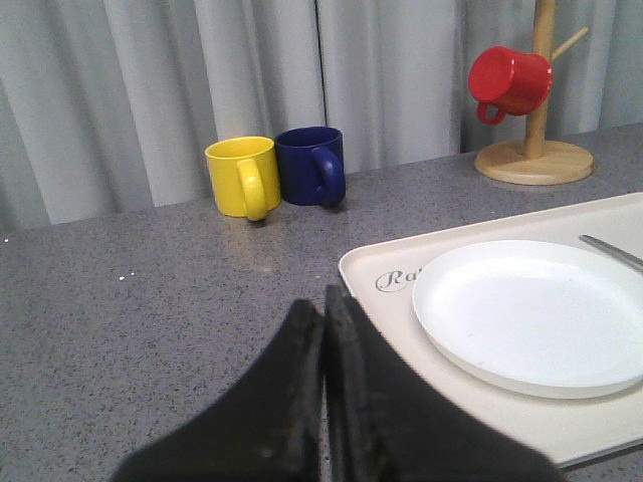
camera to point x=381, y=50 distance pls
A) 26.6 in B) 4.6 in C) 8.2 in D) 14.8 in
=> A
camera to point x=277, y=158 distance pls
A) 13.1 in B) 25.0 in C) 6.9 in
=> B
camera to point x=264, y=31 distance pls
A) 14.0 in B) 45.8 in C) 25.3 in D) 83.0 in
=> C
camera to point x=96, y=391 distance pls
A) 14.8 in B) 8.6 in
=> A
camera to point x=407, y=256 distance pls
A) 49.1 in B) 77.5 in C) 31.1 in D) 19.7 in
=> D
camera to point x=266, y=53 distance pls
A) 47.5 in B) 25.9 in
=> B
